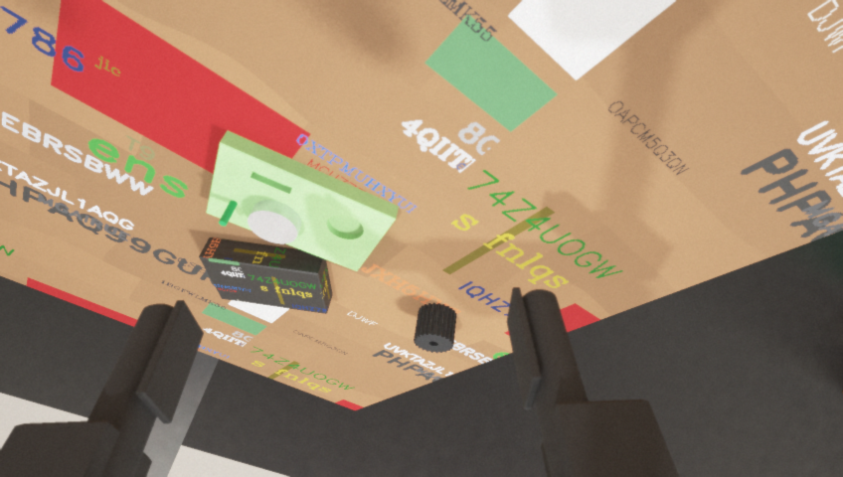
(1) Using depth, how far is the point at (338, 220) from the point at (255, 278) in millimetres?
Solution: 77
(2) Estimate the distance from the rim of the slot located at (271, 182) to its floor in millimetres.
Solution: 4
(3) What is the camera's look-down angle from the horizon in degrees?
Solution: 39
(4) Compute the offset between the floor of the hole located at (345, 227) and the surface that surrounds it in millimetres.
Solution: 4
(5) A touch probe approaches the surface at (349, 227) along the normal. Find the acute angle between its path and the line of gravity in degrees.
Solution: 0
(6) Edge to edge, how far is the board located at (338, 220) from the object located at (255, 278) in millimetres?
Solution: 6
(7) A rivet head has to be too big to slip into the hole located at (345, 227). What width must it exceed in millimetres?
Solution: 20
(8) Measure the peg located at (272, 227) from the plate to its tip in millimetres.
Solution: 8
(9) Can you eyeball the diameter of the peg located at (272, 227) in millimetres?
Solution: 26
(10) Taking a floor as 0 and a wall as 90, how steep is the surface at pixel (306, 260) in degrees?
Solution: 90
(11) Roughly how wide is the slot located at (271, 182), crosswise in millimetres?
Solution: 5
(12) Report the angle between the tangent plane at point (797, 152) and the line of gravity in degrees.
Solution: 90
